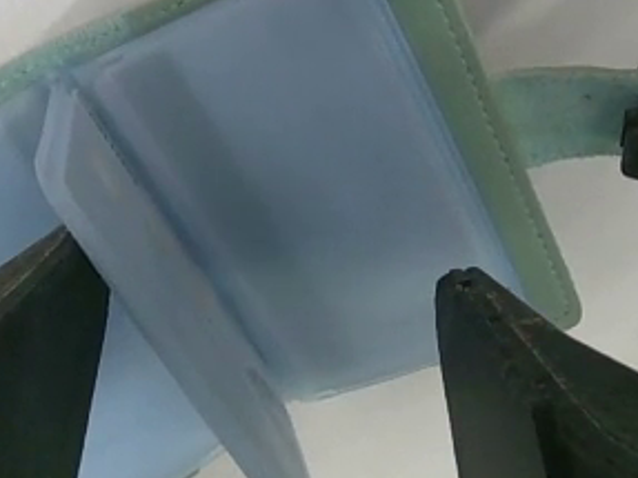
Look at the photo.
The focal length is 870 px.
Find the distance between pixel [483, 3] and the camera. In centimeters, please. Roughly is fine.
Approx. 20cm.

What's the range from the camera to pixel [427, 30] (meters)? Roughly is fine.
Approx. 0.17m.

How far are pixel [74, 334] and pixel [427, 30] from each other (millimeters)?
Approx. 87mm.

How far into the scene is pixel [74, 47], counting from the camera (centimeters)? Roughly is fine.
Approx. 17cm.

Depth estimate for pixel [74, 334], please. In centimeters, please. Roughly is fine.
Approx. 13cm.

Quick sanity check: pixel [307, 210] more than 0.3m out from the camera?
No.

